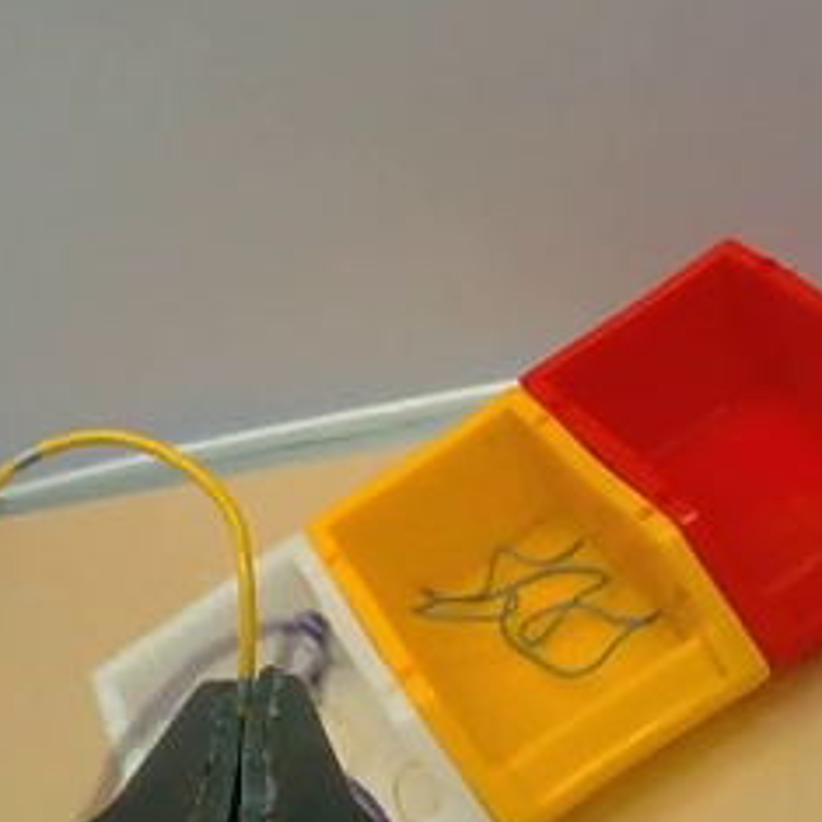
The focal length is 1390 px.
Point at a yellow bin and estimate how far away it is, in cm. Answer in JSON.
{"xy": [547, 620], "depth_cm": 63.0}
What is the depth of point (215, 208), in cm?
74.1
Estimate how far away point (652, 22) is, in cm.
59.3
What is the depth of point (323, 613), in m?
0.655
